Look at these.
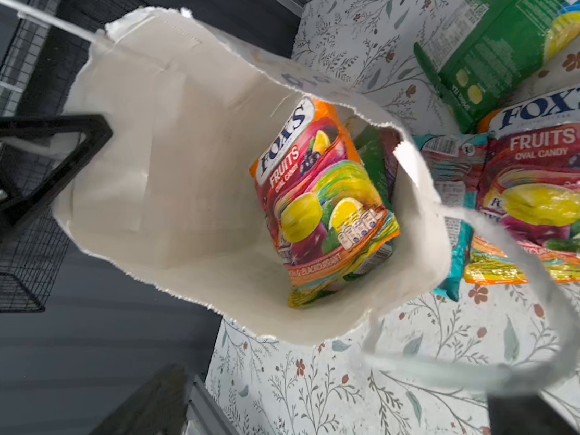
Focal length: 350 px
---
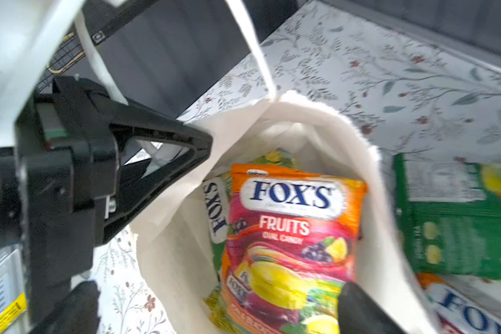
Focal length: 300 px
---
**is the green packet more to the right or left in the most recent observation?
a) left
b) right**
b

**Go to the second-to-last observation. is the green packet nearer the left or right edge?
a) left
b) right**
b

